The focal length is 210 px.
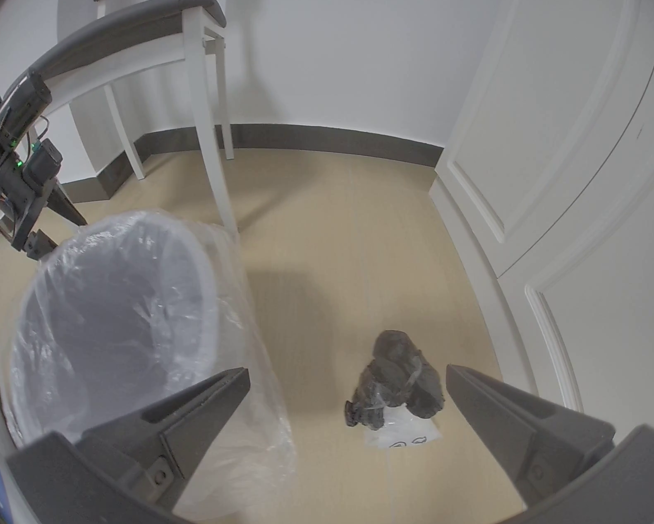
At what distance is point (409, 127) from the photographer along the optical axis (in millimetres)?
674

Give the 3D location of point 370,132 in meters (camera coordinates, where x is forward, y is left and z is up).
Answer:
(0.698, -0.153, 0.471)

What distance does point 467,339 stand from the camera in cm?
36.4

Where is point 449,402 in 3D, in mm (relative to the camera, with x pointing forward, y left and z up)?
(291, -207, -244)

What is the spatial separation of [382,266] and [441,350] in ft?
0.687

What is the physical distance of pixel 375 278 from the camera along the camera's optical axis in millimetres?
435

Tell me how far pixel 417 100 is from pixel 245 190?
64.0cm

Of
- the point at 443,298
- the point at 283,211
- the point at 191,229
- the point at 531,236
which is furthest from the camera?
the point at 283,211

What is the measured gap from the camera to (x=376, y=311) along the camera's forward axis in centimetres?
38.9

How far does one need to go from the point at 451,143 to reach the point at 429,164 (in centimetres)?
31.6

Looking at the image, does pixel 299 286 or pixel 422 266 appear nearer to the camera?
pixel 299 286

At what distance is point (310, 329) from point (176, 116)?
0.849m

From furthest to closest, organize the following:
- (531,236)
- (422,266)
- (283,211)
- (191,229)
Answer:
1. (283,211)
2. (422,266)
3. (531,236)
4. (191,229)

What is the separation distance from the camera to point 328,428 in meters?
0.265

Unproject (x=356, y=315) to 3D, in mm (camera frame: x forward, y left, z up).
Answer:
(381, -54, -98)

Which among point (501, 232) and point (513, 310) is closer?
point (513, 310)

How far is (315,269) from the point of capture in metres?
0.435

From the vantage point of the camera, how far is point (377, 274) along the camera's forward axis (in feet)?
1.446

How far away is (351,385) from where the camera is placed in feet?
1.007

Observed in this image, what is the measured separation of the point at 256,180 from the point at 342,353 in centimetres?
52.8

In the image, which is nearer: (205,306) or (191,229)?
(205,306)

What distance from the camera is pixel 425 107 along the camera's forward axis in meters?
0.606

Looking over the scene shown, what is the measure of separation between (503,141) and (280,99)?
0.653 meters
